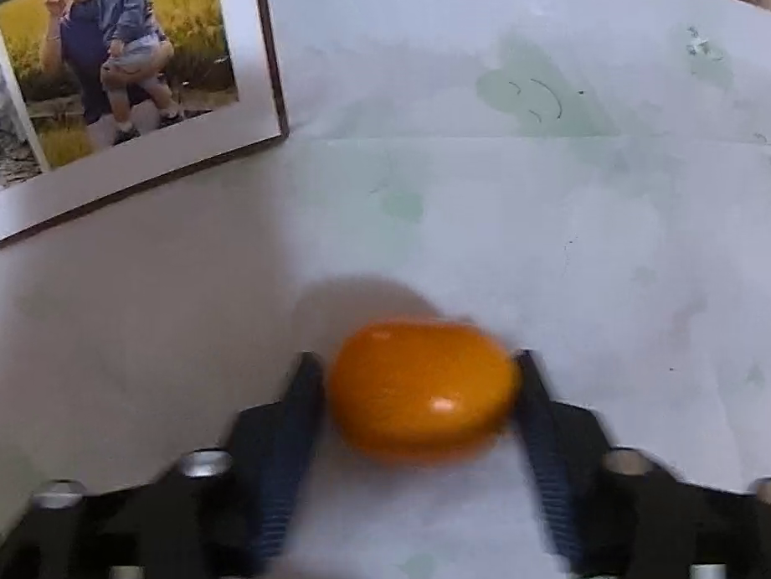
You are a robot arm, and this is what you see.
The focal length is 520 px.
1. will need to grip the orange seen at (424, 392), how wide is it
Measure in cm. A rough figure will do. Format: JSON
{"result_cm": 4}
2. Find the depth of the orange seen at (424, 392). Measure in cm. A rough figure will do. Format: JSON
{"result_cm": 10}
